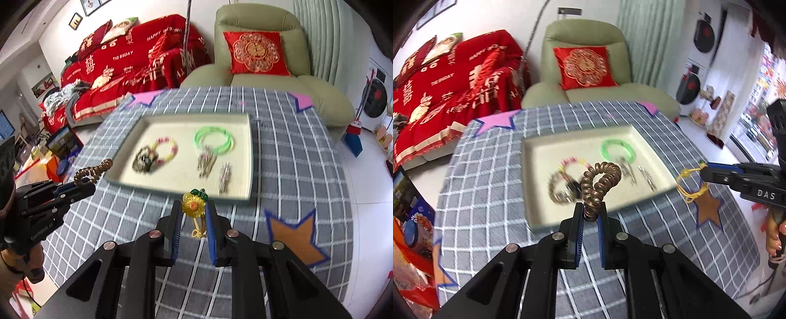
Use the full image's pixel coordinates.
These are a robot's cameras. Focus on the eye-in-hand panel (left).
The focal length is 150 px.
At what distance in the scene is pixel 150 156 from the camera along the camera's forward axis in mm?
314

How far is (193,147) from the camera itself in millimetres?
321

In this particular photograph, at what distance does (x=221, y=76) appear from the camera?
0.713m

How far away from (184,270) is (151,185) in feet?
0.556

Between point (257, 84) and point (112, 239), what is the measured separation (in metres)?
0.883

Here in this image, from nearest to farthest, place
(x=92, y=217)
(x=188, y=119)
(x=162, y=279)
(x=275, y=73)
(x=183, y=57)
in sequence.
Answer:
(x=162, y=279) → (x=92, y=217) → (x=188, y=119) → (x=275, y=73) → (x=183, y=57)

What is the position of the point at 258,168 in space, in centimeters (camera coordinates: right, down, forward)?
(12.4, 0.1, 26.5)

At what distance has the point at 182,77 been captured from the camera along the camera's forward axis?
81.4 centimetres

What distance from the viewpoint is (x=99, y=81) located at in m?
1.302

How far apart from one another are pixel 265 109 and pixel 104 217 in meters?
0.478

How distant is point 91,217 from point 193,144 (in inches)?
11.19

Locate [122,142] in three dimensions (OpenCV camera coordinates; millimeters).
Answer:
(-170, -60, 338)

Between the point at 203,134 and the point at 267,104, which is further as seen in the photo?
the point at 267,104

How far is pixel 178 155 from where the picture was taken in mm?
316

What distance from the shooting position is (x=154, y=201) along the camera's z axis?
267 mm

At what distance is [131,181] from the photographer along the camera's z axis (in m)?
0.301

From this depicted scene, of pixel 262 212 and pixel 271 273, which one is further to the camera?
pixel 262 212
